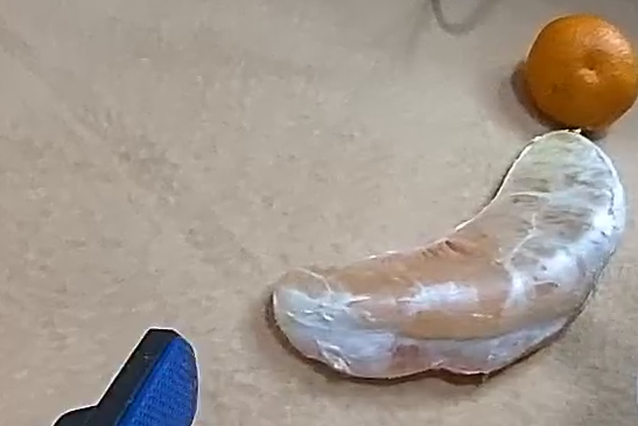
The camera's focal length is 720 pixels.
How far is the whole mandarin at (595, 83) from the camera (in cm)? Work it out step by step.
True span ≈ 3.7 cm
Opposite edges: (529, 46), (633, 105)
Span in the image = √((633 − 529)² + (105 − 46)²) = 120 px
Depth = focal length × true span / span in the image = 720 × 3.7 / 120 = 22.2 cm
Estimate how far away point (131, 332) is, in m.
0.132
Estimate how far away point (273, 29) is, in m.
0.207
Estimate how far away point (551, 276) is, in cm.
15.3
